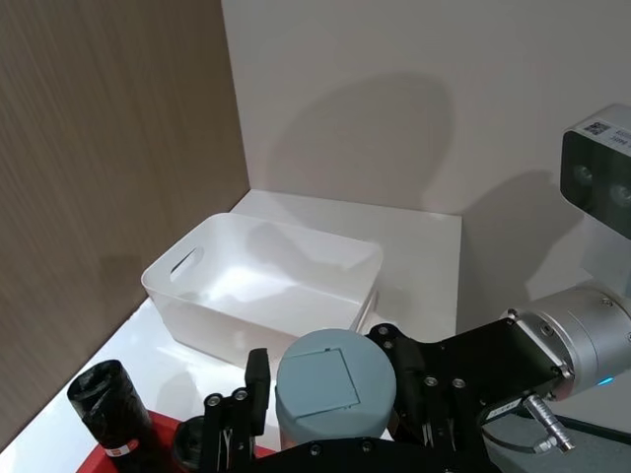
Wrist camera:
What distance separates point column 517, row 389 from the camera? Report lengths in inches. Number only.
7.9
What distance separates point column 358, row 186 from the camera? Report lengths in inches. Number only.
33.3
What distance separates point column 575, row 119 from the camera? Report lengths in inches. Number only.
25.1
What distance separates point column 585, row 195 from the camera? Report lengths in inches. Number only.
6.9
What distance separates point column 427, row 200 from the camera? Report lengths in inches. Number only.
31.8
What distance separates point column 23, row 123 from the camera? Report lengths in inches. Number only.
16.7
